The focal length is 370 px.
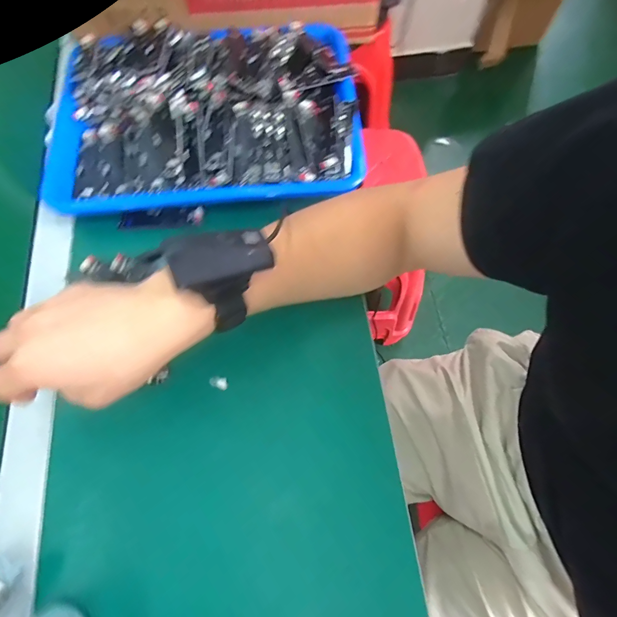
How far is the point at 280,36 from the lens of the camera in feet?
1.42

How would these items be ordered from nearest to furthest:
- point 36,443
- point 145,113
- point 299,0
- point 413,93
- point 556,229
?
1. point 556,229
2. point 36,443
3. point 145,113
4. point 299,0
5. point 413,93

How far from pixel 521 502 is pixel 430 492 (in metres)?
0.12

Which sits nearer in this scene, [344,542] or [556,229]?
[556,229]

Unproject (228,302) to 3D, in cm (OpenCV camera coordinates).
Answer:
(-5.8, -0.4, 27.0)

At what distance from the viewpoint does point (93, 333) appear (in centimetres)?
24.6

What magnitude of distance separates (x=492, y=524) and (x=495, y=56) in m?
1.81

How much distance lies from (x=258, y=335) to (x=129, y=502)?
18.1 centimetres

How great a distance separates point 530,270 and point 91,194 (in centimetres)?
42.6

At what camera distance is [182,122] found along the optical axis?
37.8cm

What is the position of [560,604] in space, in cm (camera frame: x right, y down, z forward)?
(25.2, 29.7, 37.1)

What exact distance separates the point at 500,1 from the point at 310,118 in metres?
1.50

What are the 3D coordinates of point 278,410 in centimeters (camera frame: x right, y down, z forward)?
(-2.9, 9.9, 36.0)

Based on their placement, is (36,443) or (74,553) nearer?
(74,553)

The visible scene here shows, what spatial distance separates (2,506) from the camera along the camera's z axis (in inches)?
12.37

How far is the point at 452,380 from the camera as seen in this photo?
0.47m

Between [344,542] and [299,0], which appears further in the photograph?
[299,0]

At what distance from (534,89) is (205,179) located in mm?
1721

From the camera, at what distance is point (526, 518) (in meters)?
0.40

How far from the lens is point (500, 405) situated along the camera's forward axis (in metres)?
0.44

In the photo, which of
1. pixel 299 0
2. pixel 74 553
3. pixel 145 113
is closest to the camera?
pixel 74 553

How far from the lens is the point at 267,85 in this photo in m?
0.41

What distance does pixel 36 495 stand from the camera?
0.32 m
